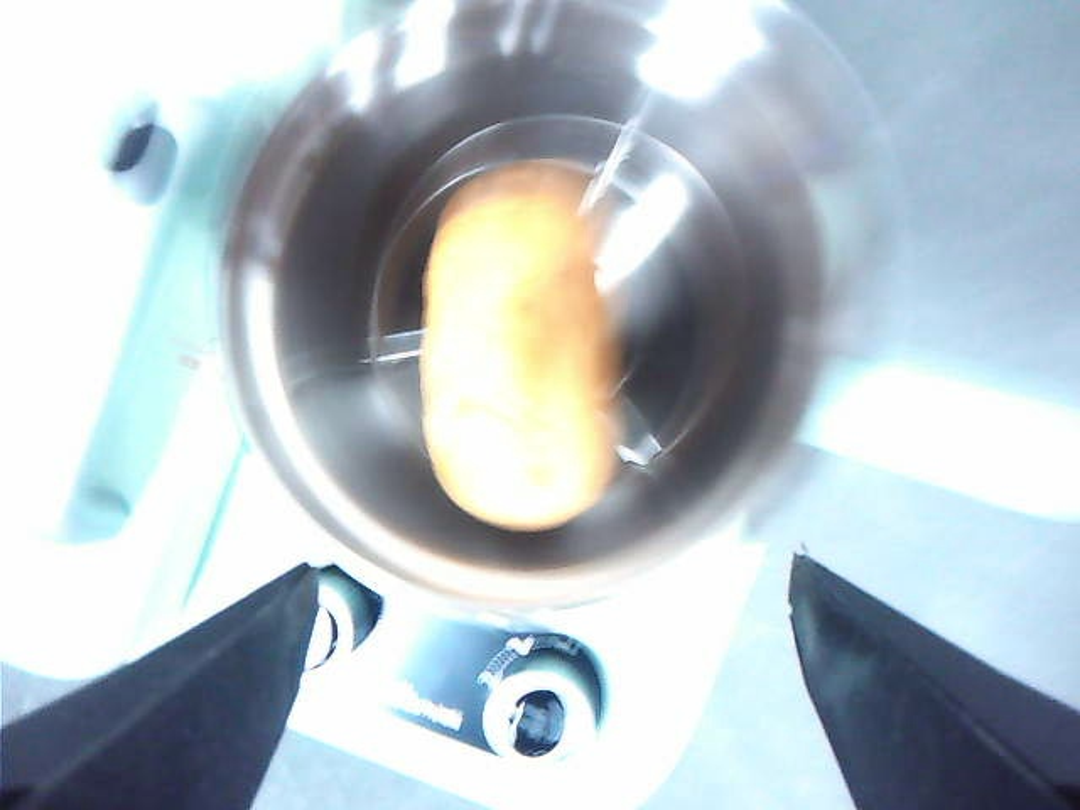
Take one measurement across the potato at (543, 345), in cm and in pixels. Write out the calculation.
Physical size: about 5.1 cm
Endpoints: (420, 349), (612, 344)
Size in pixels = sqrt((612 - 420)^2 + (349 - 344)^2) = 192 px
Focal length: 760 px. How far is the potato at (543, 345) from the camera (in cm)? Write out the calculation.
Distance from the camera = focal length * physical size / size in pixels = 760 * 5.1 / 192 = 20.2 cm
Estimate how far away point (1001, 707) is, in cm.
7.8
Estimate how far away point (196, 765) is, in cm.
8.8
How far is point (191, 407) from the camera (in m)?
0.245
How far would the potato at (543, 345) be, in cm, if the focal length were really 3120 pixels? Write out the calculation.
Distance from the camera = focal length * physical size / size in pixels = 3120 * 5.1 / 192 = 82.9 cm
